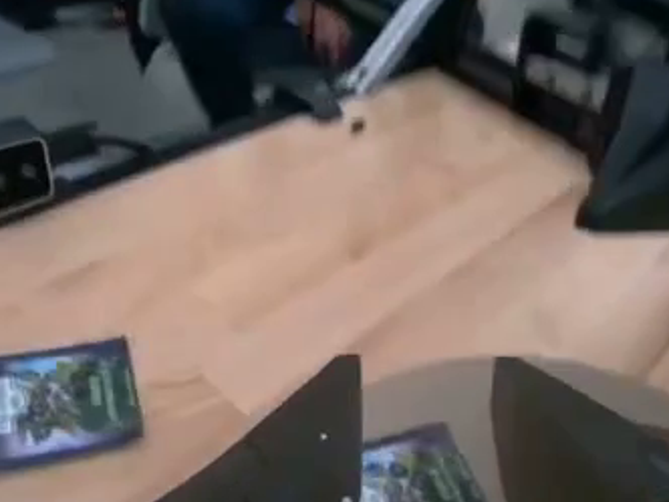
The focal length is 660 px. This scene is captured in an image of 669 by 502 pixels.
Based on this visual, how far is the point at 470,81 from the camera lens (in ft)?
2.127

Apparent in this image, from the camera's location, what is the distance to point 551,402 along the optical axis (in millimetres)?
84

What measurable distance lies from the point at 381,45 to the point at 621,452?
577 millimetres

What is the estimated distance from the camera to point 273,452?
70 millimetres

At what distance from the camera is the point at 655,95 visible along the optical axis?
244 mm

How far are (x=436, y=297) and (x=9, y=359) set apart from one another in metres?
0.243

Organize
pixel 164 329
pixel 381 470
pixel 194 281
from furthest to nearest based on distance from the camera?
1. pixel 194 281
2. pixel 164 329
3. pixel 381 470

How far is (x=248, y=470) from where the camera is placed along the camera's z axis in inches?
2.59

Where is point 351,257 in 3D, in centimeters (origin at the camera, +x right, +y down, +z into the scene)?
(1.2, 0.4, 43.2)

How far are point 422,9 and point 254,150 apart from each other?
225mm

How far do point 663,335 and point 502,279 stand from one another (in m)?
0.114

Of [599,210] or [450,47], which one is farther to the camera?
[450,47]

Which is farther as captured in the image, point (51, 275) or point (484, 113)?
point (484, 113)

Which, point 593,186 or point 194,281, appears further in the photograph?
point 194,281

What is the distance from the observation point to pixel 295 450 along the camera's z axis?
7.0cm

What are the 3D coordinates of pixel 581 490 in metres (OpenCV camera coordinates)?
(0.028, 0.027, 0.071)

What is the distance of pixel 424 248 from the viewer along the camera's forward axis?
45.1 cm

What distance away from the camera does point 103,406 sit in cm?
31.8

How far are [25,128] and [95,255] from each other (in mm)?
82

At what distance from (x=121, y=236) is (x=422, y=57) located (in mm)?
377

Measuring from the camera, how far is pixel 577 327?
41.6 centimetres

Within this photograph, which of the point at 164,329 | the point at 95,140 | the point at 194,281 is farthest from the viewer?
the point at 95,140

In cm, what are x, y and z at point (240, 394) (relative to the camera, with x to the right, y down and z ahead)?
(-4.8, 7.4, 33.9)
